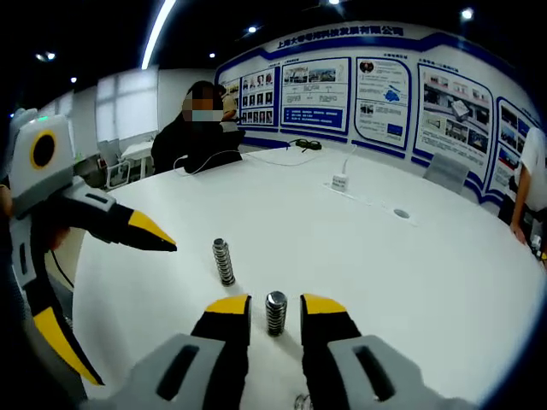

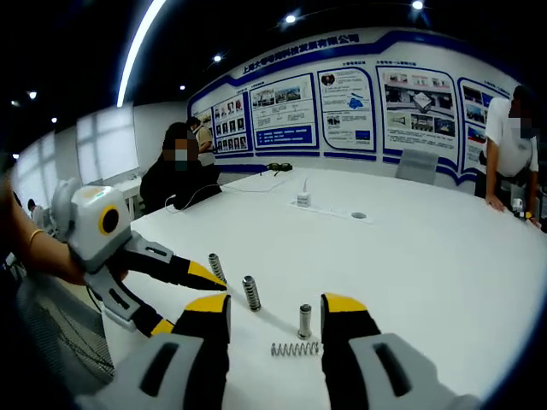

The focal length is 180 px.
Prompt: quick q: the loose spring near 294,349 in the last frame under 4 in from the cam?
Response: No.

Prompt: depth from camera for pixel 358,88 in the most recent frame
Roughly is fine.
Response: That's 62 in.

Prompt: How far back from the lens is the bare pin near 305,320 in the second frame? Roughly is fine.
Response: It's about 6 in away.

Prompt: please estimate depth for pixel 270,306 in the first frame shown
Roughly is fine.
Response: I'd say 4 in.

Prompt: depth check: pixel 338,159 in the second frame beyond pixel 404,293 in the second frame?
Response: Yes.

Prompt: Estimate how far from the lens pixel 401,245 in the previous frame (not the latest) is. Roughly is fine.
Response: Approximately 10 in.

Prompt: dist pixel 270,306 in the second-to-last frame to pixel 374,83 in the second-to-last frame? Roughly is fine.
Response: Looks like 91 in.

